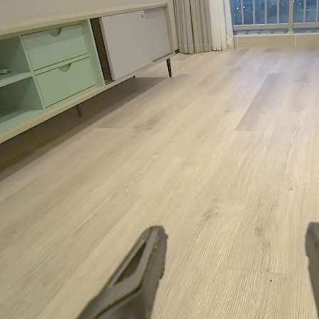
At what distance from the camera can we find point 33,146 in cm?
184.1

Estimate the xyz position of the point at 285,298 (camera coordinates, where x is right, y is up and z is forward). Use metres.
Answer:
(0.270, -0.303, 0.712)

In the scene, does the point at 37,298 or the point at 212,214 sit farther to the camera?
the point at 212,214

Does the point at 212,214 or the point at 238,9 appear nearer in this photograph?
the point at 212,214

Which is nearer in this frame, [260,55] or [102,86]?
[102,86]

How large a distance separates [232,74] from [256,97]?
2.107 ft

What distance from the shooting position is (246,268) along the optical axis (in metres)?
0.820

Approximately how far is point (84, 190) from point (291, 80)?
1651 mm

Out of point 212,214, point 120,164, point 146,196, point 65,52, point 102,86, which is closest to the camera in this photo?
point 212,214

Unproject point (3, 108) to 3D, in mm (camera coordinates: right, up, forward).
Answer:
(-680, 221, 1750)

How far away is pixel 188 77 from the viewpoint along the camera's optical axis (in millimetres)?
2728

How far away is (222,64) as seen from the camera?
3.044 metres

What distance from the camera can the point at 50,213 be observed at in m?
1.221

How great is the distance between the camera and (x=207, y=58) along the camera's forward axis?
3360 mm

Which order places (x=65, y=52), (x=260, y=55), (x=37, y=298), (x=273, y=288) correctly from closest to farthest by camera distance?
1. (x=273, y=288)
2. (x=37, y=298)
3. (x=65, y=52)
4. (x=260, y=55)

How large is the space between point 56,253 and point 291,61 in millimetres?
2539

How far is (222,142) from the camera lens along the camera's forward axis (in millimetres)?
1537

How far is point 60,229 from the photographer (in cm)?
112.9

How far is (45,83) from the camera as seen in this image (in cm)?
165.1

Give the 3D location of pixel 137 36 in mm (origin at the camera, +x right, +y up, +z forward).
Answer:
(-123, 739, 2238)

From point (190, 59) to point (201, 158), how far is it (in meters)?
2.179

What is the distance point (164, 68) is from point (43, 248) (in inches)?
92.16

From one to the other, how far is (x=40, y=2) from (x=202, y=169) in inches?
51.89
